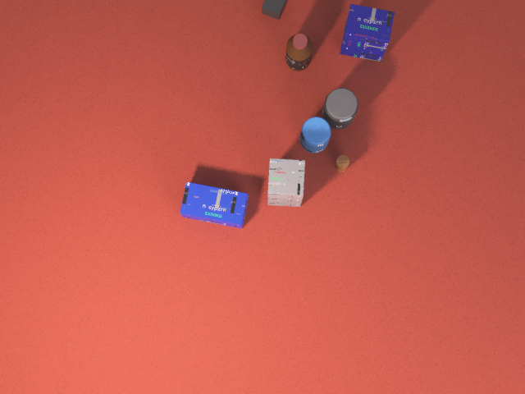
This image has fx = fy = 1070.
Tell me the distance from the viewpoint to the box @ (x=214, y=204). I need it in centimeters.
226 centimetres
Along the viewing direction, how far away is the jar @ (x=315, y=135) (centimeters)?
226 centimetres
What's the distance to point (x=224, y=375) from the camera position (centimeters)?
230 centimetres
